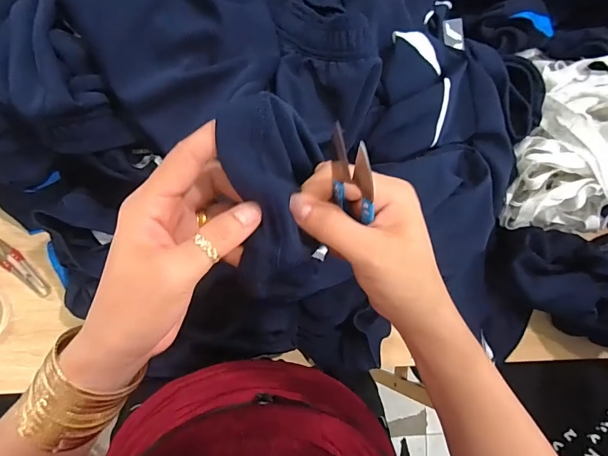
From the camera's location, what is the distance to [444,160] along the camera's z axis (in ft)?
1.518

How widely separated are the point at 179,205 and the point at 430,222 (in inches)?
12.41

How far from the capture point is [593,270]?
0.553 meters

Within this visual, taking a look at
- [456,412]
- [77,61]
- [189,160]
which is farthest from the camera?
[77,61]

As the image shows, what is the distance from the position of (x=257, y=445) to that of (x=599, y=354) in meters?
0.595

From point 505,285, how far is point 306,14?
43.9 centimetres

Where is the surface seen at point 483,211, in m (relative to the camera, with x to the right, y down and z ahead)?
(0.213, -0.019, 0.471)

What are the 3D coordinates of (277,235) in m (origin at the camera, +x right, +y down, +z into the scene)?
(-0.014, 0.004, 0.208)

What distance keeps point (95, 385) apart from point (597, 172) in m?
0.566

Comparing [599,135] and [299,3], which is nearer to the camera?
[299,3]

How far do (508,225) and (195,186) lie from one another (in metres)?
0.476

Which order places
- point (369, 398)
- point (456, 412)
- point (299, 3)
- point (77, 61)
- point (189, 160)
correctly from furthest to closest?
point (369, 398), point (299, 3), point (77, 61), point (456, 412), point (189, 160)

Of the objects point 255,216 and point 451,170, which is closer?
point 255,216

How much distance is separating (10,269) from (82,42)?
12.69 inches

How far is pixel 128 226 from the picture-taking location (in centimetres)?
19.5

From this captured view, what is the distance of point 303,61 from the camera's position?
1.284ft

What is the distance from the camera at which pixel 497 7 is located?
49.4cm

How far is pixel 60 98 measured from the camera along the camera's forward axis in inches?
13.23

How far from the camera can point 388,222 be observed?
21.8cm

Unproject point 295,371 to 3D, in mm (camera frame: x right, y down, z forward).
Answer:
(-10, 157, 427)

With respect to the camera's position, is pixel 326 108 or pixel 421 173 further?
pixel 421 173

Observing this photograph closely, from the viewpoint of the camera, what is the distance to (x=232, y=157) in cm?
19.7

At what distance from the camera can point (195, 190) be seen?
21.9cm
